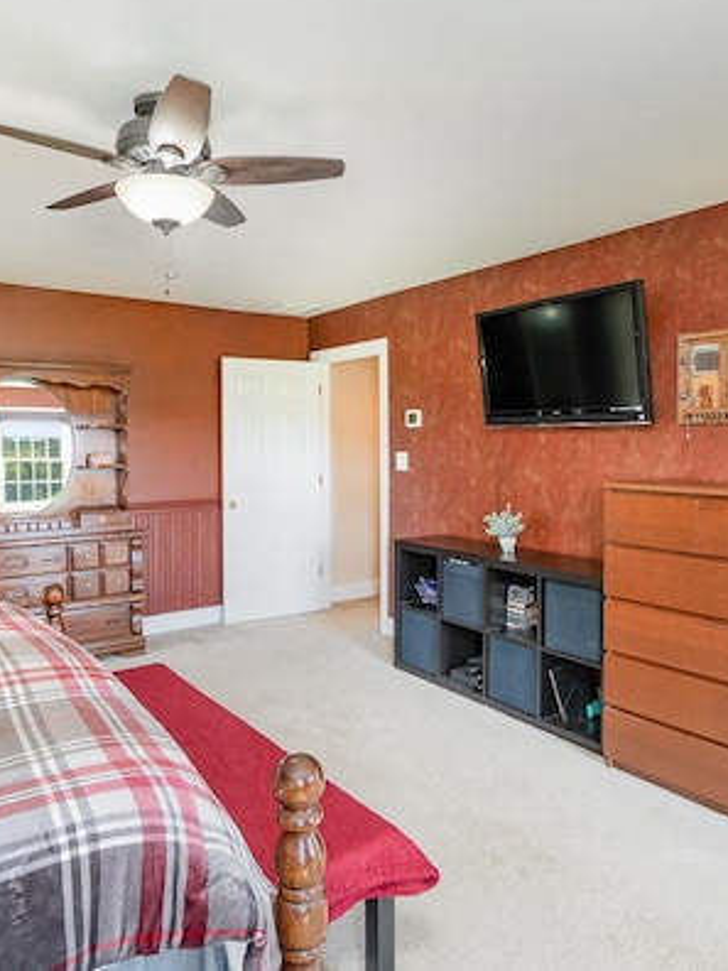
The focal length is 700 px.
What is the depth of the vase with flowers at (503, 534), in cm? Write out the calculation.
Opposite edges: (487, 513), (515, 557)
Physical size ≈ 28.9 cm
Size in pixels = sqrt((515 - 487)^2 + (557 - 513)^2) = 52 px
Depth = focal length * physical size / size in pixels = 700 * 28.9 / 52 = 389.0 cm
